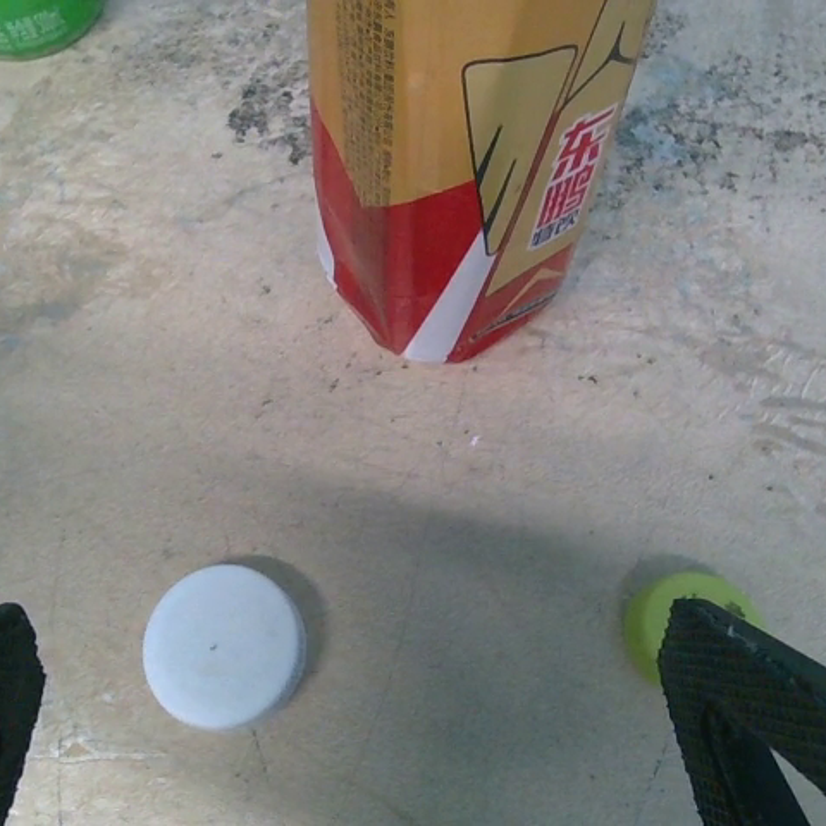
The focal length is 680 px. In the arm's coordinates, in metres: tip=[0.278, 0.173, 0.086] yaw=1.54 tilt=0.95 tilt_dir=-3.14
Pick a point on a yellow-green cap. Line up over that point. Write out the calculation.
Yellow-green cap: pixel (647, 623)
Where the gripper would land: (365, 685)
Gap right in the image ≈ 0.070 m
Gap up in the image ≈ 0.013 m
Image right, in the arm's axes = (cos(yaw), sin(yaw)) = (cos(1.54), sin(1.54)) = (0.031, 1.000)
Image up, in the arm's axes = (-sin(yaw), cos(yaw)) = (-1.000, 0.031)
Move = gap right * image right + gap up * image up = 0.070 * (0.031, 1.000) + 0.013 * (-1.000, 0.031) = (-0.011, 0.070) m
Target = tip + move = (0.278, 0.173) + (-0.011, 0.070) = (0.267, 0.243) m
Distance to move = sqrt((-0.011)^2 + 0.070^2) = 0.071 m
Lined up already (within 0.02 m)? 0.071 >= 0.02, so no
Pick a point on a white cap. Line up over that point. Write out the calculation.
White cap: pixel (224, 646)
Where the gripper would land: (365, 685)
Gap right in the image ≈ -0.034 m
Gap up in the image ≈ 0.008 m
Image right, in the arm's axes = (cos(yaw), sin(yaw)) = (cos(1.54), sin(1.54)) = (0.031, 1.000)
Image up, in the arm's axes = (-sin(yaw), cos(yaw)) = (-1.000, 0.031)
Move = gap right * image right + gap up * image up = -0.034 * (0.031, 1.000) + 0.008 * (-1.000, 0.031) = (-0.009, -0.034) m
Target = tip + move = (0.278, 0.173) + (-0.009, -0.034) = (0.269, 0.139) m
Distance to move = sqrt((-0.009)^2 + (-0.034)^2) = 0.035 m
Lined up already (within 0.02 m)? 0.035 >= 0.02, so no
